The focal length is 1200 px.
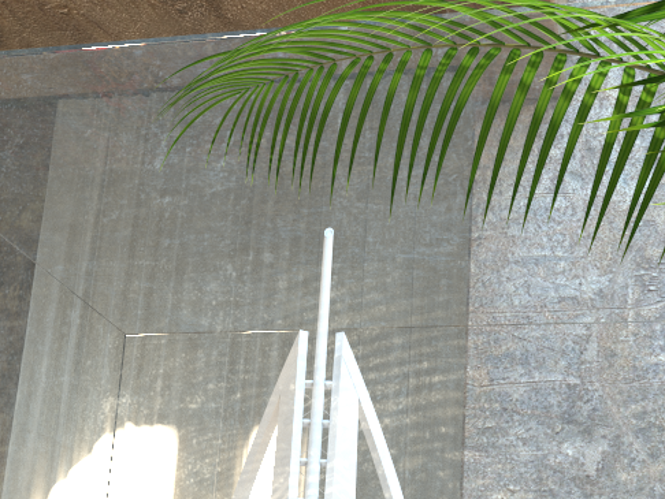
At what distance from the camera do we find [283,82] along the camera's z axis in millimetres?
569

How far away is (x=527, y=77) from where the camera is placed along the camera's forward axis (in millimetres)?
520

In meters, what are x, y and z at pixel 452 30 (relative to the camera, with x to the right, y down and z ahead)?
(0.05, -0.09, 0.50)

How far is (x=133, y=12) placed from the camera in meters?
5.03

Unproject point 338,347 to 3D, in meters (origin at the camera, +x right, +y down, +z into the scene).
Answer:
(0.19, 3.08, 37.37)

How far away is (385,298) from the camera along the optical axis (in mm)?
65070

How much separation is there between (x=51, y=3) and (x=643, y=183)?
4.73m

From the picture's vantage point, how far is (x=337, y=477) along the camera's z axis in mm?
36855

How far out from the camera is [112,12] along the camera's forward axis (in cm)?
504

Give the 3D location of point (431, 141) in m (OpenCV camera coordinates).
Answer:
(0.05, -0.05, 0.57)

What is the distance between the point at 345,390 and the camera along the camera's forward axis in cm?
3662

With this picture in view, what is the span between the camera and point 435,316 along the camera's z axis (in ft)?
209

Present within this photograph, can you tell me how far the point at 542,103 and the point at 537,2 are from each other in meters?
0.11

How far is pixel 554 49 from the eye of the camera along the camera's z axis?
49cm
